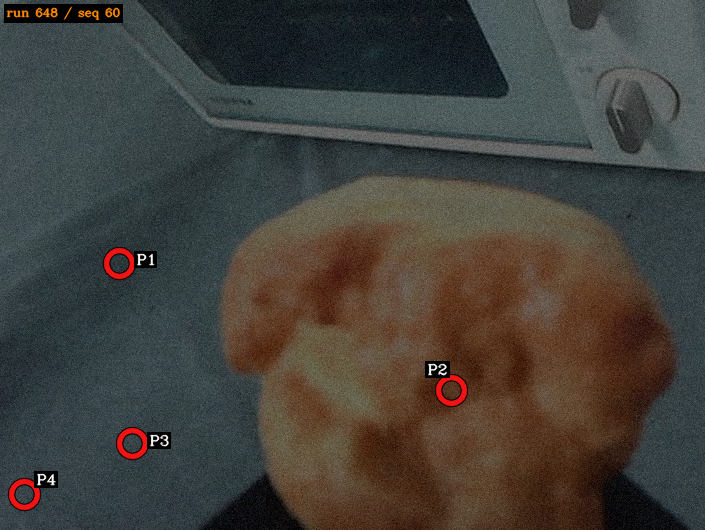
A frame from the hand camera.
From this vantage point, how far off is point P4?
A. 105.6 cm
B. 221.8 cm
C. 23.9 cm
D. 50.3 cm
D
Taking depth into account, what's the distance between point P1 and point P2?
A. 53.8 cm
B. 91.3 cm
A
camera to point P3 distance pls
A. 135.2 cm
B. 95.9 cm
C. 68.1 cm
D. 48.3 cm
D
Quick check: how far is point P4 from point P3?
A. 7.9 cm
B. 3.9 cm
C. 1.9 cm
A
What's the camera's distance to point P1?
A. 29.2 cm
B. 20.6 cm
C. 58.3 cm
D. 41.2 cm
C
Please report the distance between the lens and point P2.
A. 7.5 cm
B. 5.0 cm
A
